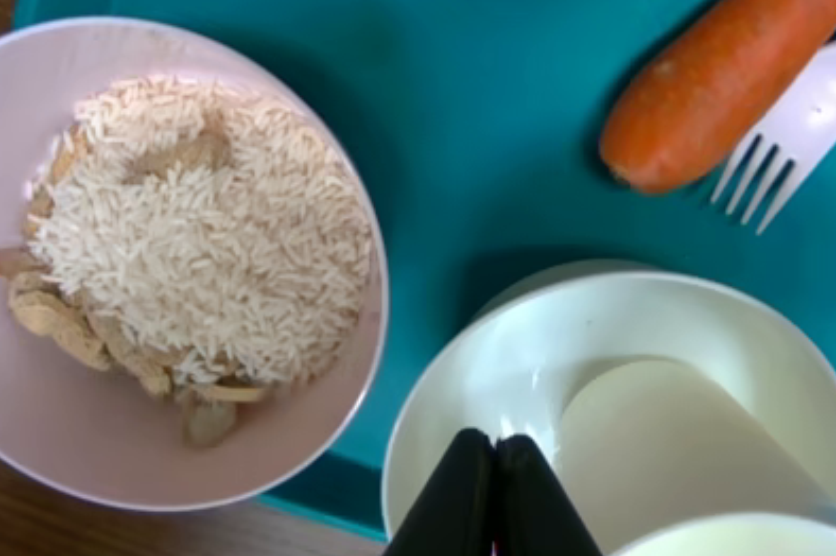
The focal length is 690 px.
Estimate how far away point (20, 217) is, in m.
0.186
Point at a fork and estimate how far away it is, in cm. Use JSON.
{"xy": [788, 141], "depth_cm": 18.9}
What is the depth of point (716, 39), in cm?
16.8
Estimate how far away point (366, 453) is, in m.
0.221
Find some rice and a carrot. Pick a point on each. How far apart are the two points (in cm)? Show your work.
Rice: pixel (219, 253), depth: about 17.9 cm
Carrot: pixel (713, 81), depth: about 16.6 cm
Offset across the image: about 13.1 cm
Depth offset = 17.9 - 16.6 = 1.3 cm
Total distance = sqrt(offset across the image^2 + depth offset^2) = sqrt(13.1^2 + 1.3^2) = 13.2 cm
